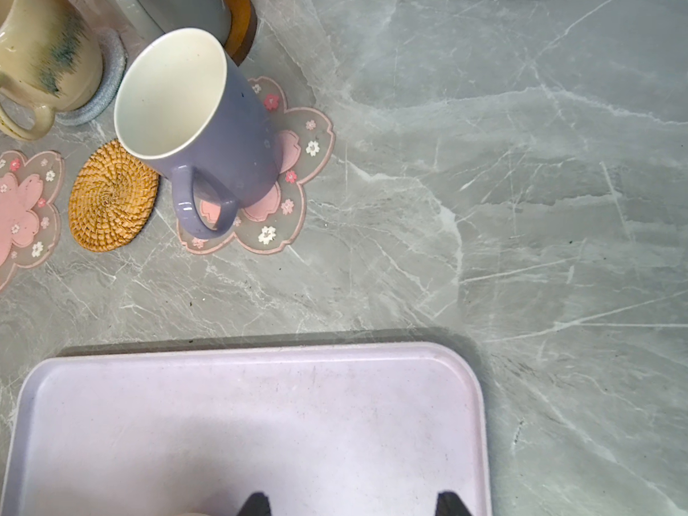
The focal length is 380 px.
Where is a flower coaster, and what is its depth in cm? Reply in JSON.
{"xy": [9, 228], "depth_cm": 40.0}
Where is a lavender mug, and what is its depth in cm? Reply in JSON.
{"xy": [226, 169], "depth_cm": 26.0}
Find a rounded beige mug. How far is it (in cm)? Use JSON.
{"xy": [20, 36], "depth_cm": 31.5}
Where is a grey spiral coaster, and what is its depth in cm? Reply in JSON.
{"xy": [89, 112], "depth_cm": 39.4}
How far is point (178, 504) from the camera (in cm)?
27.9
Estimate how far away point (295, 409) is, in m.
0.268
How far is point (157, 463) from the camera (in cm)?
29.1
